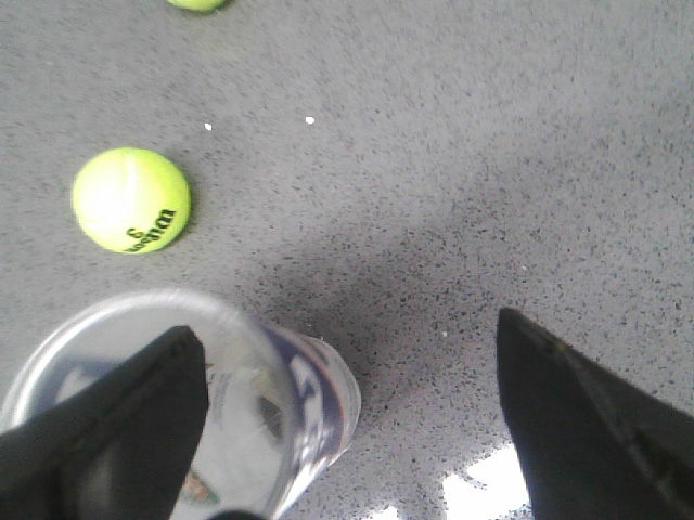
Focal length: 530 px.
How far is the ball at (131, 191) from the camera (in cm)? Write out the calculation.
Actual size ~ 6.6 cm
Edges: (131, 146), (131, 254)
Apparent size = 254 - 146 = 108 px
Distance from the camera = focal length * actual size / apparent size = 530 * 6.6 / 108 = 32.4 cm
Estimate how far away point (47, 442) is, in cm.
6.9
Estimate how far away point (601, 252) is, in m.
0.334
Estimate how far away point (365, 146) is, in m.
0.373
